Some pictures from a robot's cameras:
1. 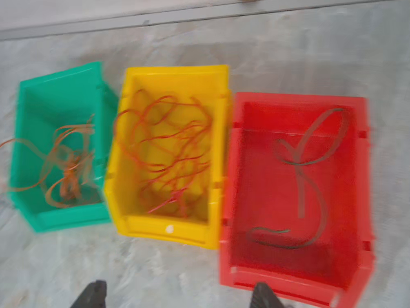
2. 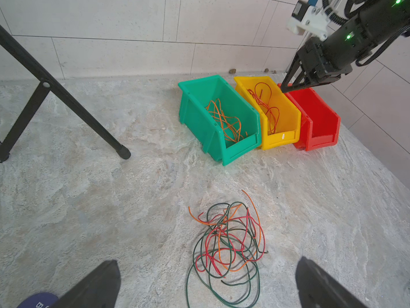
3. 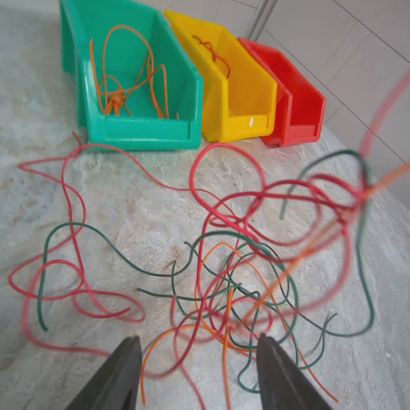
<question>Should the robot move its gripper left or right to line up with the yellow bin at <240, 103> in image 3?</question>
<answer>Right</answer>
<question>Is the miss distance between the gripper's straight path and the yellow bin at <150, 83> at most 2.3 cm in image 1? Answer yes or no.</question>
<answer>No</answer>
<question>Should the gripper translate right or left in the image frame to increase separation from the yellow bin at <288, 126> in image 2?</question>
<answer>Left</answer>
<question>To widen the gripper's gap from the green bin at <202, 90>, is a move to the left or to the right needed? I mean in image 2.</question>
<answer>Right</answer>
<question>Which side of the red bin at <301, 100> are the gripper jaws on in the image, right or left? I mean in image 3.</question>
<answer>Left</answer>
